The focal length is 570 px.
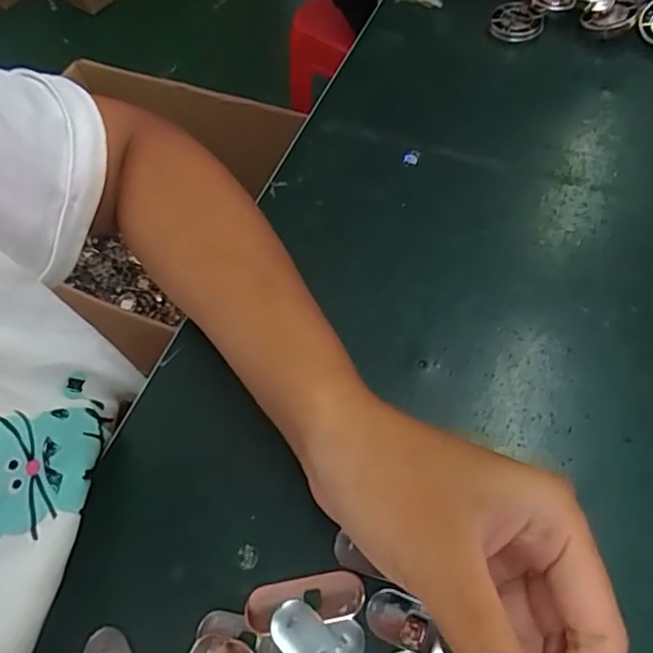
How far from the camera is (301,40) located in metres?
0.943

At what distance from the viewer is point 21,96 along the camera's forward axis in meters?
0.270

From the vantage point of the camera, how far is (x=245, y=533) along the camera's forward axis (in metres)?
0.270

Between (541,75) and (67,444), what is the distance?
382 mm

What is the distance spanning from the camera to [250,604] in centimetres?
25.4

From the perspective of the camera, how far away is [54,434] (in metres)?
0.255

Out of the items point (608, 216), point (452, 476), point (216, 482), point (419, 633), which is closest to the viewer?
point (452, 476)

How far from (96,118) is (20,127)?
0.142 ft

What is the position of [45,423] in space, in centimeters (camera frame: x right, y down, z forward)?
(-11.9, 4.1, 25.4)

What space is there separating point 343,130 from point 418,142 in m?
0.051

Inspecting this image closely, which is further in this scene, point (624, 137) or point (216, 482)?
point (624, 137)

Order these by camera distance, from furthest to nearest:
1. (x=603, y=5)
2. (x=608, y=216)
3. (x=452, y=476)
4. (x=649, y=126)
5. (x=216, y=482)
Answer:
(x=603, y=5)
(x=649, y=126)
(x=608, y=216)
(x=216, y=482)
(x=452, y=476)

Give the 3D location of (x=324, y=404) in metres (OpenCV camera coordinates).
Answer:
(0.000, 0.029, 0.213)

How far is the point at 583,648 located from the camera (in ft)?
0.561

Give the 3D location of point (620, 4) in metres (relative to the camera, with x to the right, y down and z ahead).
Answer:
(0.219, -0.240, 0.400)

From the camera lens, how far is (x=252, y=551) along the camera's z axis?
26.6 centimetres

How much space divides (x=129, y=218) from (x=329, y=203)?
0.120 metres

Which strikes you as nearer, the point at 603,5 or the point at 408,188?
the point at 408,188

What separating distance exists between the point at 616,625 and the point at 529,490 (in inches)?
1.72

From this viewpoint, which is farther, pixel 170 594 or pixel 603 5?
pixel 603 5

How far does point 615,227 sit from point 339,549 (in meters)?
0.234

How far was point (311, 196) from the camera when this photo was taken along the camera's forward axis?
0.363 meters

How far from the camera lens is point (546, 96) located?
39.3cm
